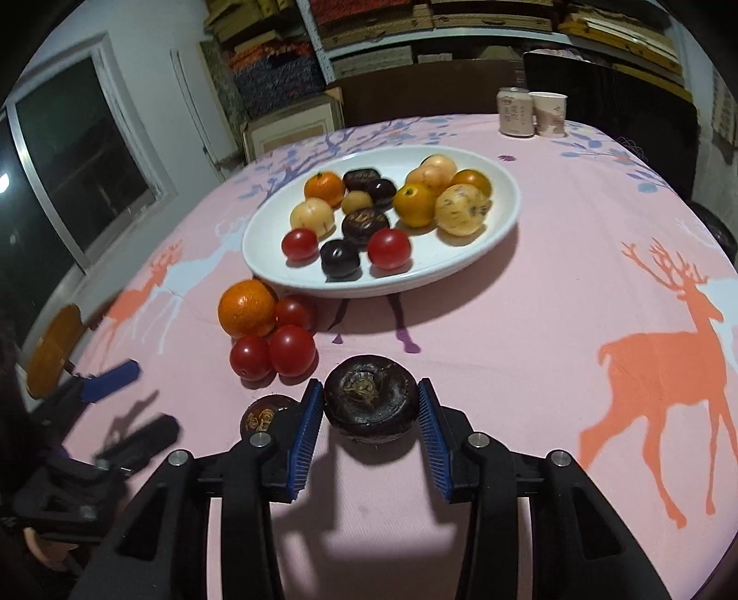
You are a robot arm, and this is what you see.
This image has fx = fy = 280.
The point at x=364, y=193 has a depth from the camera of 25 cm.
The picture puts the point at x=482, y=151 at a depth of 35 cm.
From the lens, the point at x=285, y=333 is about 17 cm away.
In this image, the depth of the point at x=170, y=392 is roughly 19 cm.
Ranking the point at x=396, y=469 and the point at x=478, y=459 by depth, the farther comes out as the point at x=396, y=469.
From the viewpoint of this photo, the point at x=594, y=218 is 20 cm away.
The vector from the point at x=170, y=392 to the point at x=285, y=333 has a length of 13 cm.
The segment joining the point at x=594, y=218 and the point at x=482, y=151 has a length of 22 cm.
